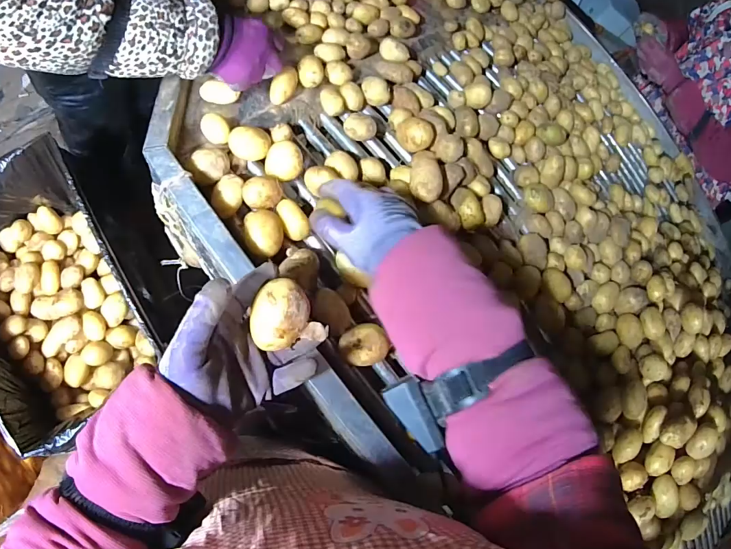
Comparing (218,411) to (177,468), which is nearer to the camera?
(177,468)

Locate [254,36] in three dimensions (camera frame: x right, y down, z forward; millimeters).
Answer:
(-114, -264, 403)

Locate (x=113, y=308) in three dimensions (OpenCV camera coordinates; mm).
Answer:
(-409, 65, 605)

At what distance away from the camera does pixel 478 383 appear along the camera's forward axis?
0.313 m

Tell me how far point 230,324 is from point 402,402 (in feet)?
0.512

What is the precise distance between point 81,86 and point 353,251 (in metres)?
0.504

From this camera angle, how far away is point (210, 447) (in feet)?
0.908

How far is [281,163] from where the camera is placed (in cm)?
45.3

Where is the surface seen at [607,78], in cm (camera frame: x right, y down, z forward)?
(57.1, -40.4, 76.2)

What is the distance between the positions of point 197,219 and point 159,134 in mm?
110

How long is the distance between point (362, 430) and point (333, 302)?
0.429 feet

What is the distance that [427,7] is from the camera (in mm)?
664

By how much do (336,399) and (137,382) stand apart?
0.607 ft

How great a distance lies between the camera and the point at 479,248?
1.722 feet

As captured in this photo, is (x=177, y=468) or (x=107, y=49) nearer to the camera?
(x=177, y=468)

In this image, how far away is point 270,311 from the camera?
329 millimetres

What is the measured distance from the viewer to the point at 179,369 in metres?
0.279

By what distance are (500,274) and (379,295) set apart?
0.240 meters

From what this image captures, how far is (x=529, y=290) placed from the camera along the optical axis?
0.537m

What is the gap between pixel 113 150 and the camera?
0.758 meters
